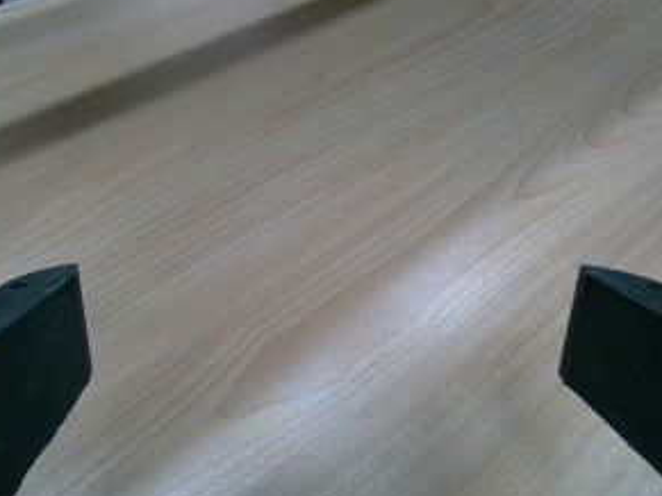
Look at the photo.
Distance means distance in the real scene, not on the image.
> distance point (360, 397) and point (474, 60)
20.3 cm
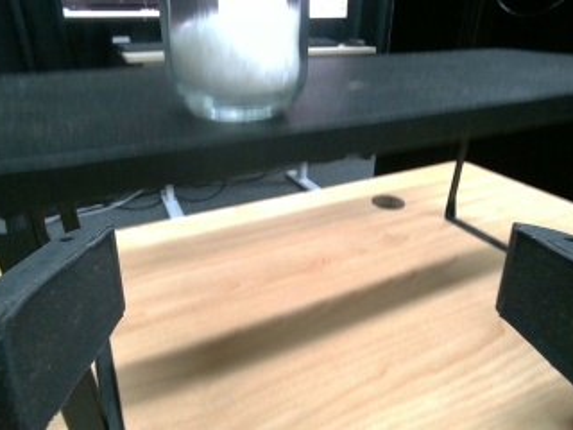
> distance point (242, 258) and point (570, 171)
113.2 cm
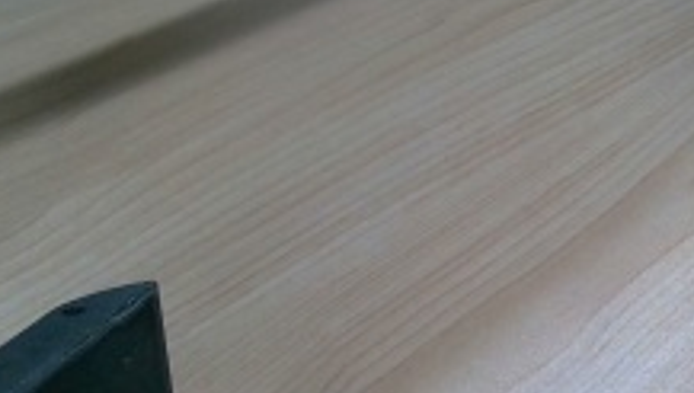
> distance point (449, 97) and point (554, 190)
5.9 cm
